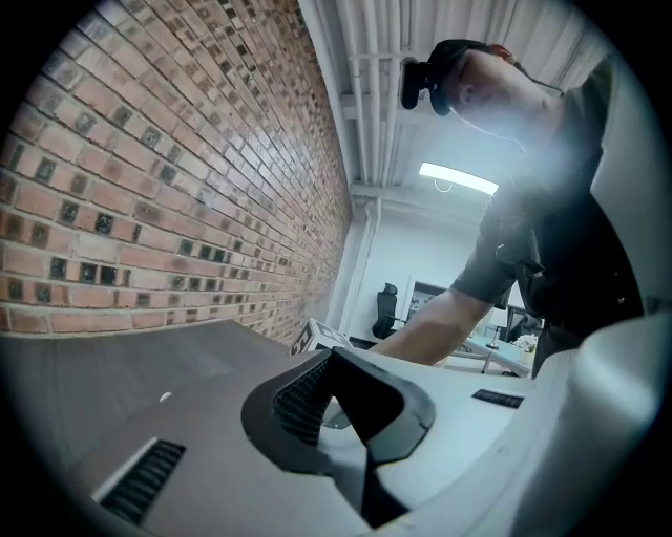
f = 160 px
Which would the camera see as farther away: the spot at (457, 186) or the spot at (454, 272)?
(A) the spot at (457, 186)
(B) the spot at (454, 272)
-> B
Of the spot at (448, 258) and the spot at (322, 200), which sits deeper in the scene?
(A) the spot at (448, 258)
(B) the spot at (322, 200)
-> A
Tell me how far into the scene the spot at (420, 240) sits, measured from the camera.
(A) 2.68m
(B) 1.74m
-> A
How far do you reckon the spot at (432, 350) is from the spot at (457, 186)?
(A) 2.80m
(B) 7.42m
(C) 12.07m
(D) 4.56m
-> A
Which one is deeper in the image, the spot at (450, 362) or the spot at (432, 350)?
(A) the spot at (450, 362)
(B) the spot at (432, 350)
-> A
